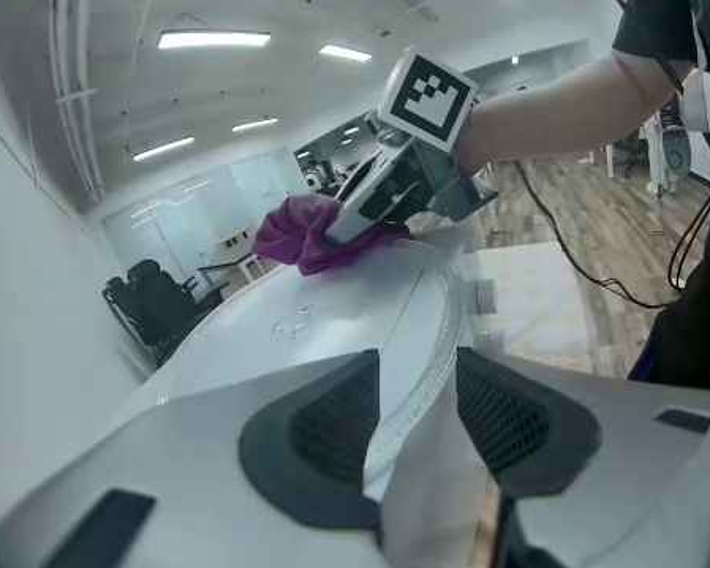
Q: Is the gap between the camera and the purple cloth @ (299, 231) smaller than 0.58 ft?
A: No.
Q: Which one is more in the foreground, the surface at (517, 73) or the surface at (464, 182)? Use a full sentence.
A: Between the surface at (464, 182) and the surface at (517, 73), the nearer to the camera turns out to be the surface at (464, 182).
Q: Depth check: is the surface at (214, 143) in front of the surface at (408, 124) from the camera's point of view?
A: No.
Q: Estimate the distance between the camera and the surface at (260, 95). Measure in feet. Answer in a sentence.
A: The distance between the camera and the surface at (260, 95) comes out to 15.3 ft.
